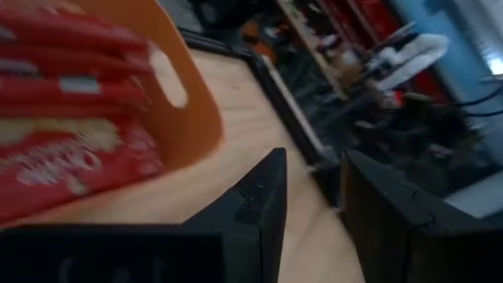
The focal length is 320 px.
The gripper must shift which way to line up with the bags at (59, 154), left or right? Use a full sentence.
From the hand's current position, the bags at (59, 154) are to the left.
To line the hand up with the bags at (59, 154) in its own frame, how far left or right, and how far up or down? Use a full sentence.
The sideways and vertical offset from the gripper's axis to the bags at (59, 154) is 0.154 m to the left and 0.040 m down.
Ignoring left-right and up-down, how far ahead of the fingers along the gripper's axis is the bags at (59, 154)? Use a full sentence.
Moving straight along its axis, the tool tip reaches the level of the bags at (59, 154) after 0.080 m.
